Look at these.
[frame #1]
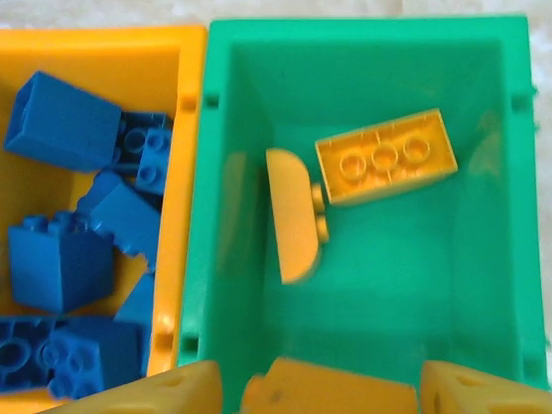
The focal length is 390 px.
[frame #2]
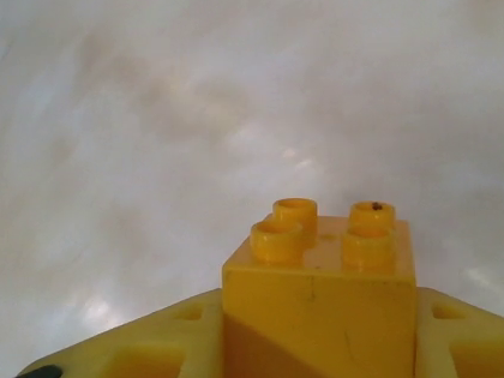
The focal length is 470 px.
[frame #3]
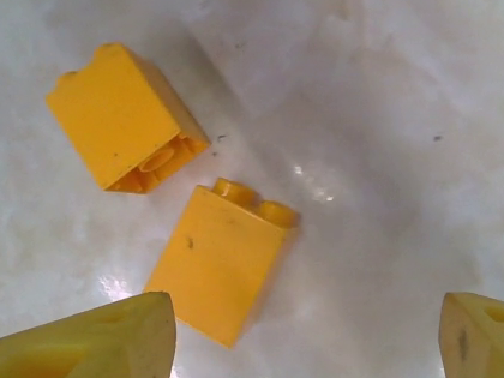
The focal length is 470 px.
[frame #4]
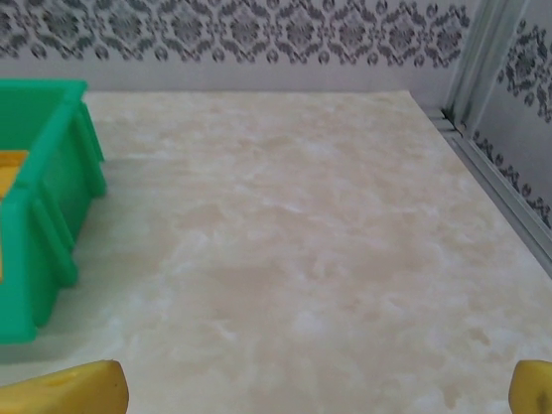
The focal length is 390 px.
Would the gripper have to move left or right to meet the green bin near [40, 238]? left
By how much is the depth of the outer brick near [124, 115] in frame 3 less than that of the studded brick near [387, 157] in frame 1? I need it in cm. 4.3 centimetres
